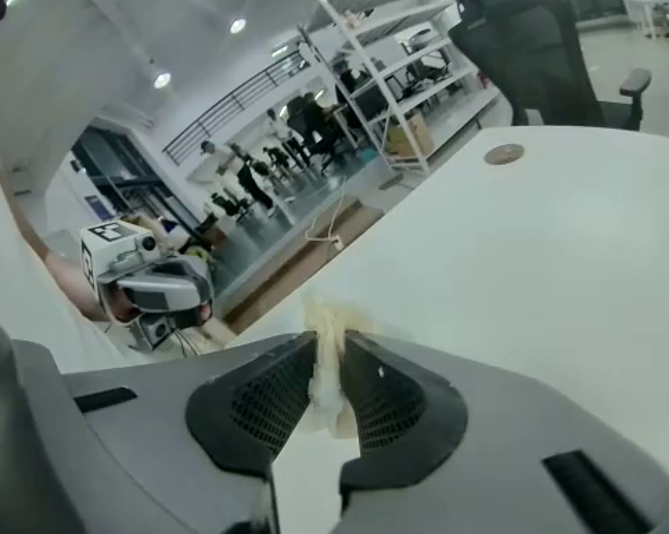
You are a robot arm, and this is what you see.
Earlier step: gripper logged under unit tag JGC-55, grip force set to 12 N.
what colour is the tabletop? The tabletop is white.
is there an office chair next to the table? Yes, there's one at the upper right, by the table edge.
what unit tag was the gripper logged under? JGC-55
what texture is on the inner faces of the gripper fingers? a mesh-like grid of small holes
In this picture, how far from the camera is the tissue at [327, 327]? Roughly is fine. About 12 centimeters
